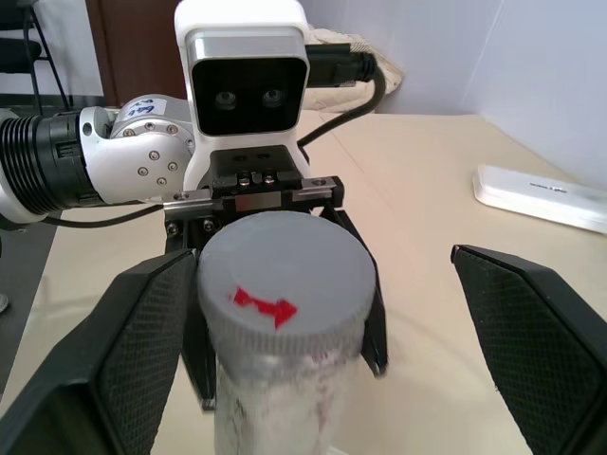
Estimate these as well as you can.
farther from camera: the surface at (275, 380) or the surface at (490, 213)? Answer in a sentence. Comparing the surface at (275, 380) with the surface at (490, 213), the object at greater depth is the surface at (490, 213).
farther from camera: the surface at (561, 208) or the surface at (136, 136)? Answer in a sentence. Comparing the surface at (561, 208) with the surface at (136, 136), the object at greater depth is the surface at (561, 208).
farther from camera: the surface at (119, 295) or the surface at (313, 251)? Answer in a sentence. Comparing the surface at (119, 295) with the surface at (313, 251), the object at greater depth is the surface at (313, 251).
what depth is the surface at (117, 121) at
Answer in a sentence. From where the picture was taken, the surface at (117, 121) is about 22.2 centimetres away.
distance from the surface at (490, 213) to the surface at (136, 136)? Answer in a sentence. From the surface at (490, 213) to the surface at (136, 136) it is 48.8 centimetres.
